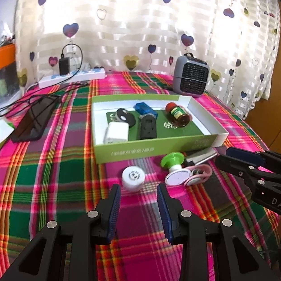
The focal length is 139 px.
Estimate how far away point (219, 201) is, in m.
0.163
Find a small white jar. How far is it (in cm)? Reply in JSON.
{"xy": [133, 178], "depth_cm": 15.6}
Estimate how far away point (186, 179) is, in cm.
16.9
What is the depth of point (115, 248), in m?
0.115
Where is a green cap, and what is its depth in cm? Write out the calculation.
Pixel: (173, 162)
Edges: (160, 164), (184, 156)
Apparent size = √((184 - 160)² + (164 - 156)²) = 25 px
Real size ≈ 3.4 cm
Depth = focal length · real size / apparent size = 139 · 3.4 / 25 = 18.9 cm
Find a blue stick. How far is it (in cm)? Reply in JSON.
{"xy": [145, 109], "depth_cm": 27.1}
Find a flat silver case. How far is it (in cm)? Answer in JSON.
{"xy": [201, 155], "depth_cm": 20.9}
